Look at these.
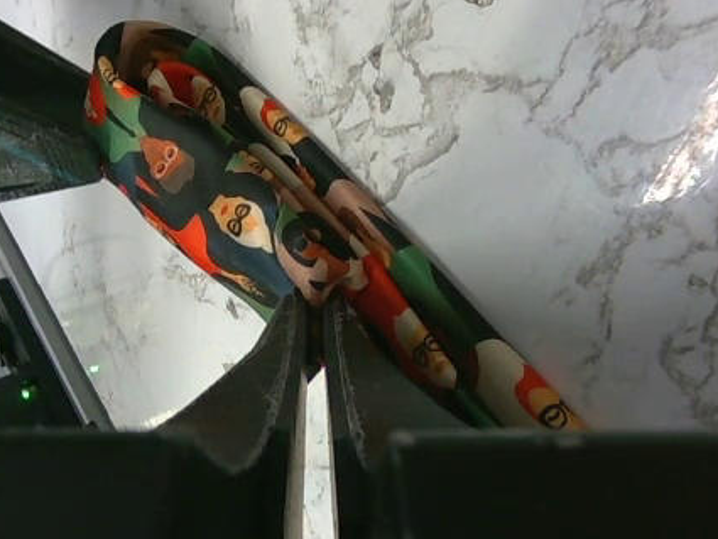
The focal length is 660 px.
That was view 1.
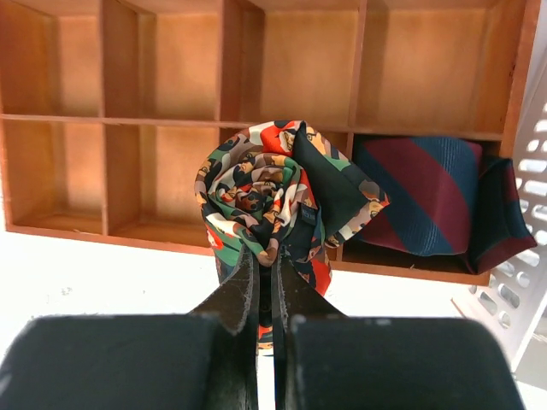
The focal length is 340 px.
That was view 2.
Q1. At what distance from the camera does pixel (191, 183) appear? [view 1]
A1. 14.9 cm

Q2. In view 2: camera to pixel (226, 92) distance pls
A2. 21.9 cm

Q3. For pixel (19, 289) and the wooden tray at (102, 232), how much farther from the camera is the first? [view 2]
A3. 8.0 cm

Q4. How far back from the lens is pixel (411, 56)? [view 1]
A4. 12.0 cm

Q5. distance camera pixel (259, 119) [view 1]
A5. 15.6 cm

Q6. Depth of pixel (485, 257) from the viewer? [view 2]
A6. 18.4 cm

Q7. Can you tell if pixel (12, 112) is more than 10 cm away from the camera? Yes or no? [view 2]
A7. yes

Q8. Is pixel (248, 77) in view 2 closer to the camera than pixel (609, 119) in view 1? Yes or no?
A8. no

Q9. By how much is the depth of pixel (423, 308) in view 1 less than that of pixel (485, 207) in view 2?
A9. 5.0 cm

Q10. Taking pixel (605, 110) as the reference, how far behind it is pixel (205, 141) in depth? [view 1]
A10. 5.2 cm

